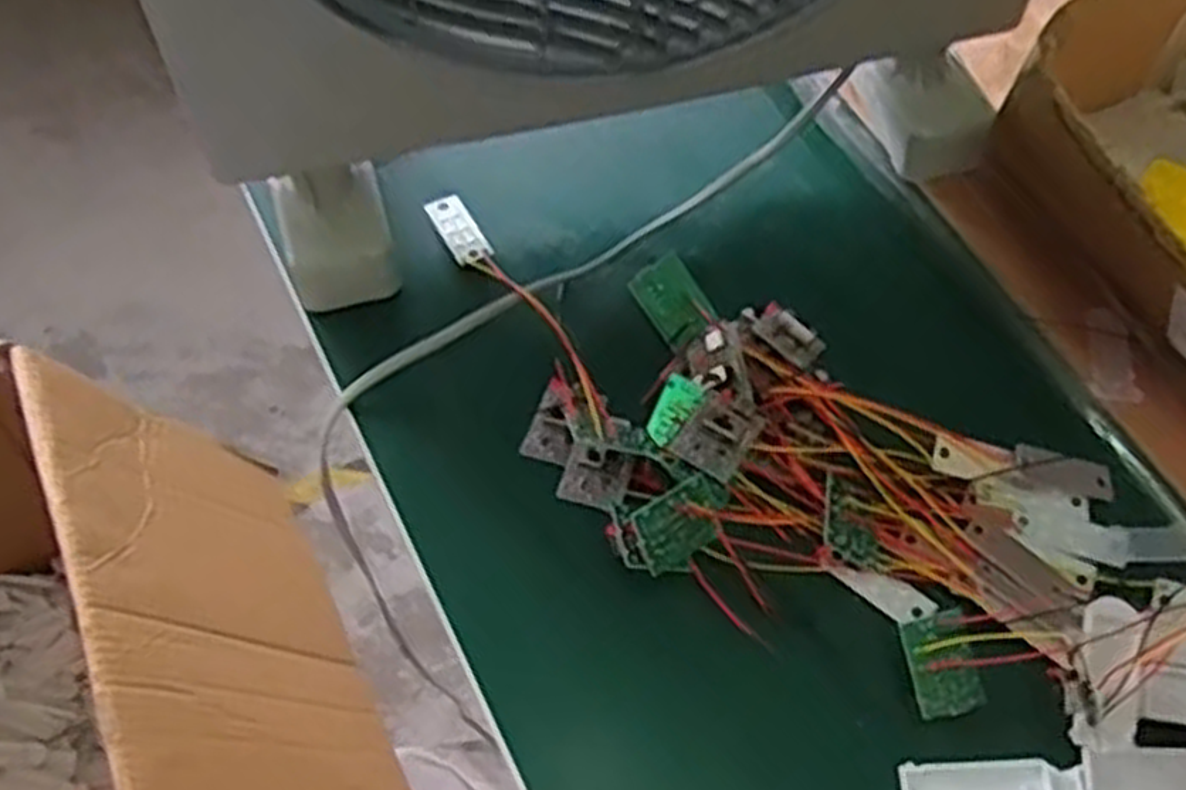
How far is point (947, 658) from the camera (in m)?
0.38
